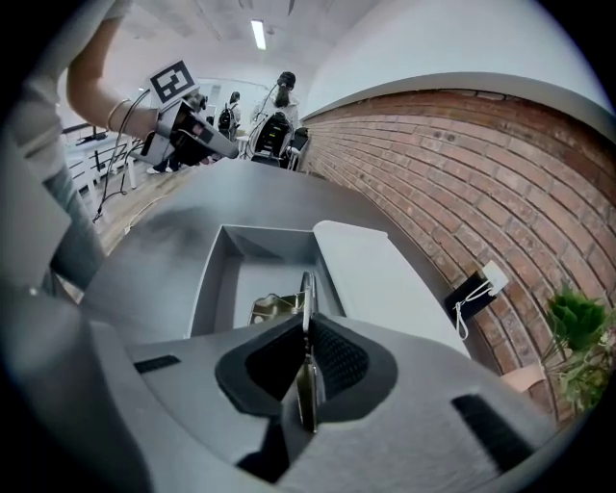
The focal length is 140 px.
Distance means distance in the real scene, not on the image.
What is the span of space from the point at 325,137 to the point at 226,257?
203.3cm

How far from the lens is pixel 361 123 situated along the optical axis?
3.070ft

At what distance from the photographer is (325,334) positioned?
0.274 ft

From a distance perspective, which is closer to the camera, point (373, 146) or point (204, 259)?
point (204, 259)

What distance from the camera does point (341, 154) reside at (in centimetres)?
120.1

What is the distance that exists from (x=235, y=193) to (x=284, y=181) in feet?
0.791

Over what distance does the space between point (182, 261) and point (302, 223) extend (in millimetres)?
244

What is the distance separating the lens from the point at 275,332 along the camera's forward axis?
7.4cm

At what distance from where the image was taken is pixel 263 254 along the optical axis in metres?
0.203

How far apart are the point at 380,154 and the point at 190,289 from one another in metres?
1.006

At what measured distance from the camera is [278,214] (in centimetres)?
33.2

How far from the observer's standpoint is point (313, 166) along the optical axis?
193.3 cm

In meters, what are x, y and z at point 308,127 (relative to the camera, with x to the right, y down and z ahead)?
(-0.029, -2.513, 2.711)

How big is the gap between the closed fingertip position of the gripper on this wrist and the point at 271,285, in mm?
87

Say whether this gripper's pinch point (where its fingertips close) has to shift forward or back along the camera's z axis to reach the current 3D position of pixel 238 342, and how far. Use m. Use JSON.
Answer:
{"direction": "back", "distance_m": 0.046}

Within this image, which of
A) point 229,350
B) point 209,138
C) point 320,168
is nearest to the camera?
point 229,350

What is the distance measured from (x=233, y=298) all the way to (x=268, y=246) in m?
0.081

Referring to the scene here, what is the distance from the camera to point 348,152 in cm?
108.5

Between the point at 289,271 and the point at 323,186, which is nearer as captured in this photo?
the point at 289,271

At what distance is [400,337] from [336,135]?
1781 millimetres

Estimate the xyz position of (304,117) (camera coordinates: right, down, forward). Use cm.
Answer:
(-11.6, -278.5, 268.0)

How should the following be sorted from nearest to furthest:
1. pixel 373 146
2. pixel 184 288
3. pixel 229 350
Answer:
pixel 229 350 → pixel 184 288 → pixel 373 146

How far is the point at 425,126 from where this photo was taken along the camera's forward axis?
450 millimetres

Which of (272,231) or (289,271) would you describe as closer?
(272,231)

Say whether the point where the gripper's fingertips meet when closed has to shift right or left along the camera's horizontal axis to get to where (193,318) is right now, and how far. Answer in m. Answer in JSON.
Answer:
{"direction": "left", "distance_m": 0.079}

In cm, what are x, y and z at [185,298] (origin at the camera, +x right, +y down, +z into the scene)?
(-14.1, 6.5, 12.9)

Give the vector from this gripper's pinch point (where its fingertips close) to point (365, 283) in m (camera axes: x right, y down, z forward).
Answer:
(0.065, -0.009, 0.038)
